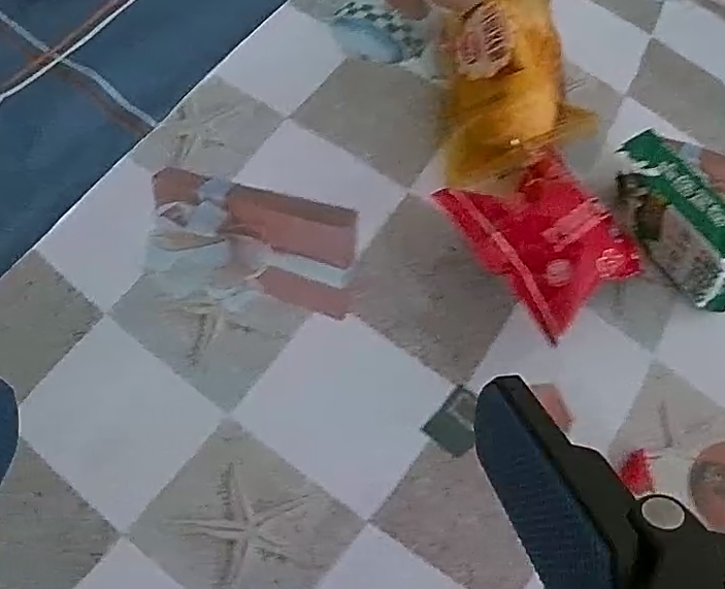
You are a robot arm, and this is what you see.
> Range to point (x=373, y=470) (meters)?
0.233 meters
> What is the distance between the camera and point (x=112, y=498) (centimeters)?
21.8 centimeters
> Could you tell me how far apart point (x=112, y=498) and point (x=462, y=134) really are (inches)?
8.2 inches
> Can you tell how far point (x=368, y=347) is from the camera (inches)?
9.9 inches
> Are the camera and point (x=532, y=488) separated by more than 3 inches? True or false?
true
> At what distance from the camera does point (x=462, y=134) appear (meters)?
0.271 meters
